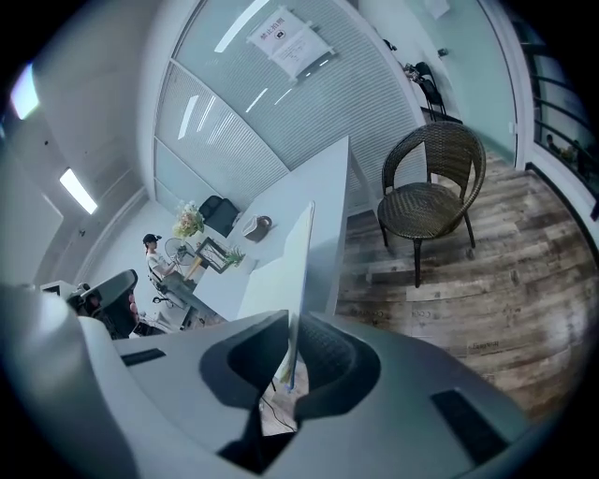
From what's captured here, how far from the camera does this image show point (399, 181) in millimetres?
920

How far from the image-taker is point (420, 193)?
57.7 centimetres

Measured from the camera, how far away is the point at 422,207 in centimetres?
52.9

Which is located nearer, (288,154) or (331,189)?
(331,189)

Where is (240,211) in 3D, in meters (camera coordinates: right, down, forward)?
(-0.808, -0.418, 1.885)

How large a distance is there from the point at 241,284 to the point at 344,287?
813 millimetres

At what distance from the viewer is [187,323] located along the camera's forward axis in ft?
8.479

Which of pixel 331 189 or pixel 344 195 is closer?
pixel 344 195

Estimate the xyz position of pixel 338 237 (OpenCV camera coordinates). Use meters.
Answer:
(0.075, -0.008, 0.256)

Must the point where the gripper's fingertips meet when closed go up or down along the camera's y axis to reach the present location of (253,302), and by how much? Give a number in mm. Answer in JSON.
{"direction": "down", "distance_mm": 73}

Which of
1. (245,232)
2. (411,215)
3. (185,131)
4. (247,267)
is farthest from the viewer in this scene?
(185,131)

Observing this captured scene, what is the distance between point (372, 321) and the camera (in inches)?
28.45

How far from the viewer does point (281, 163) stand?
117.4cm

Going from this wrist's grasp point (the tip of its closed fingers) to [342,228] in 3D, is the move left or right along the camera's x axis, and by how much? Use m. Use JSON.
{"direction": "right", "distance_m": 0.095}

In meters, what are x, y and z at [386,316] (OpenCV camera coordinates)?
(0.515, 0.438, 0.688)

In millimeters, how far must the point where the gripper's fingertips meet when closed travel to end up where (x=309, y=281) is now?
136

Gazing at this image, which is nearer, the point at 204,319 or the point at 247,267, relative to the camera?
the point at 247,267

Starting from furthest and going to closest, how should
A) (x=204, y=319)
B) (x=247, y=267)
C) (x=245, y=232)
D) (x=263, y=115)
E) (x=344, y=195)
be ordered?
(x=204, y=319)
(x=263, y=115)
(x=245, y=232)
(x=247, y=267)
(x=344, y=195)

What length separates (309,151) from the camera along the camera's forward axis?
40.89 inches

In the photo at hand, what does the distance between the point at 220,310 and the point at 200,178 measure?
1.915 m

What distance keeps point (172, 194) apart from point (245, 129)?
2228mm

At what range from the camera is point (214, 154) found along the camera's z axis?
4.102ft

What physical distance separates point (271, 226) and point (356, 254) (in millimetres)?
832

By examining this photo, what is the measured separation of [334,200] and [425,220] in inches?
18.76

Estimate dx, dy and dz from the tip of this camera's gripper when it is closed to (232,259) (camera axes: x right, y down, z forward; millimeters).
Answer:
(-179, -1, 276)

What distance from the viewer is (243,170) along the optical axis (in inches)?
52.90

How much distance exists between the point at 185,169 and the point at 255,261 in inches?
82.07
